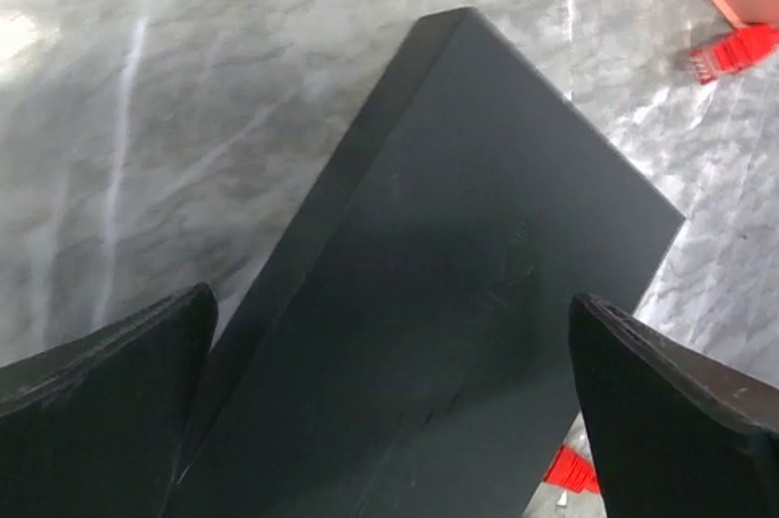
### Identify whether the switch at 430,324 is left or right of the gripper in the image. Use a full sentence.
With the gripper as reference, the switch at 430,324 sits to the right.

